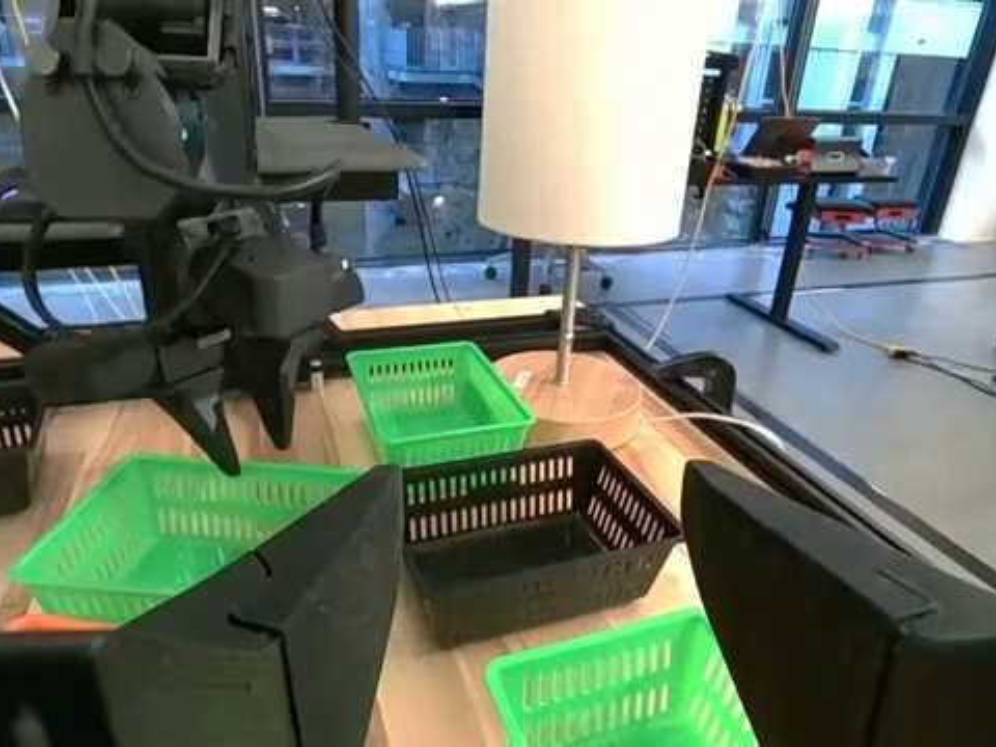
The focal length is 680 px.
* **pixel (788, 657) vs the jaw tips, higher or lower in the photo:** lower
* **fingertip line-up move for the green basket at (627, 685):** 0.054 m to the right and 0.189 m down
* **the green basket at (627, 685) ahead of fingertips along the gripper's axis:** 0.145 m
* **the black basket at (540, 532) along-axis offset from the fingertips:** 0.291 m
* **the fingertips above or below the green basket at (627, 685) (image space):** above
